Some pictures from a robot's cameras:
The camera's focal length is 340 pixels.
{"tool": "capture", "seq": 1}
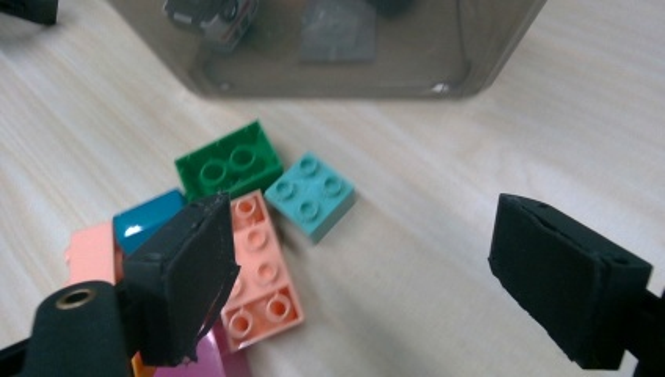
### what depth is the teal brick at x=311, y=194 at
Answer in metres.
Roughly 0.163 metres.

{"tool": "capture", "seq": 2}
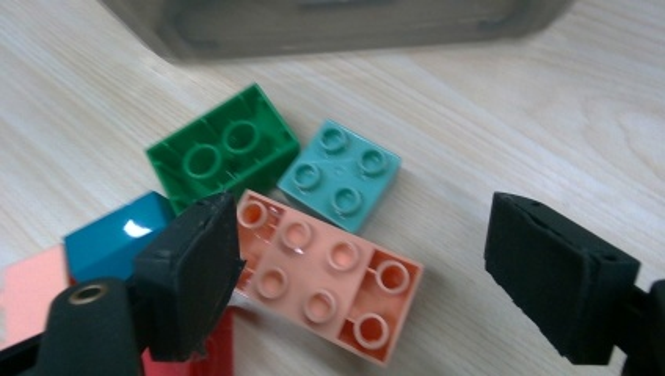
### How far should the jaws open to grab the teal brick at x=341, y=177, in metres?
Roughly 0.031 metres.

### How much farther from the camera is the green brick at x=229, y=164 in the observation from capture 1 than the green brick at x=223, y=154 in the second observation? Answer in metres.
0.052 metres.

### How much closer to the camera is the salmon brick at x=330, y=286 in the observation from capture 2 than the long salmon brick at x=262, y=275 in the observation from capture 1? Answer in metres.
0.043 metres.

